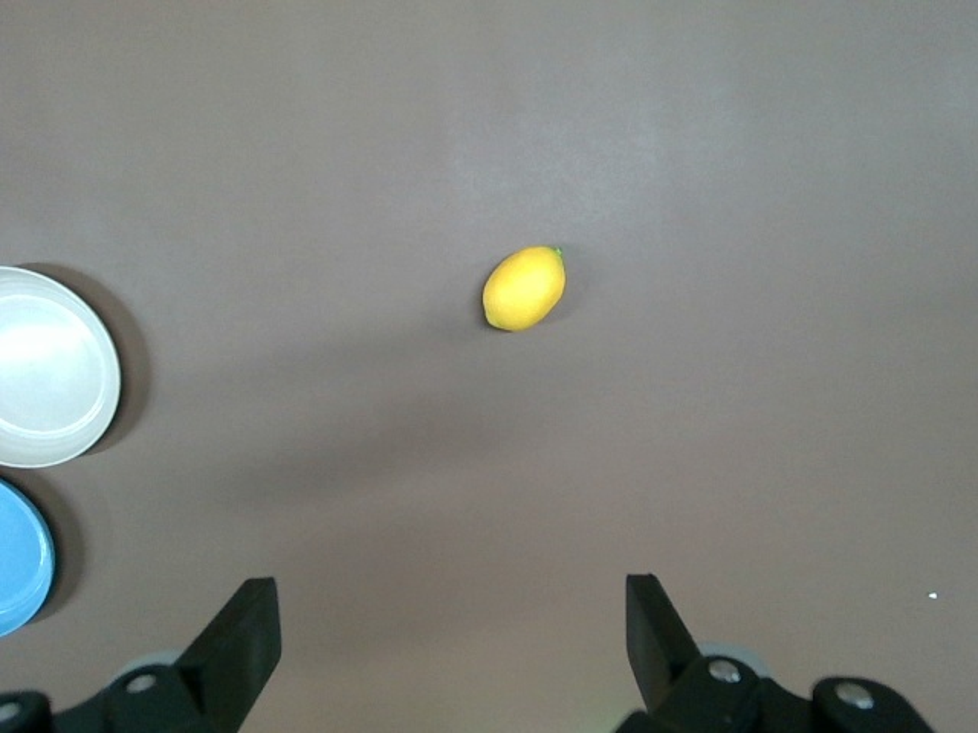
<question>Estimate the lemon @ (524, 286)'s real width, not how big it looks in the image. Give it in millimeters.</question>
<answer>About 70 mm.</answer>
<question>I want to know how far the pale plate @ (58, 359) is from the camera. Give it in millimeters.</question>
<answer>577 mm from the camera.</answer>
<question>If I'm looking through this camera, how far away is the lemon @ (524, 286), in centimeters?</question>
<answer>52.5 cm or so.</answer>
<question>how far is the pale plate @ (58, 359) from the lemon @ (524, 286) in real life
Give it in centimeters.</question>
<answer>The distance is about 46.4 cm.</answer>
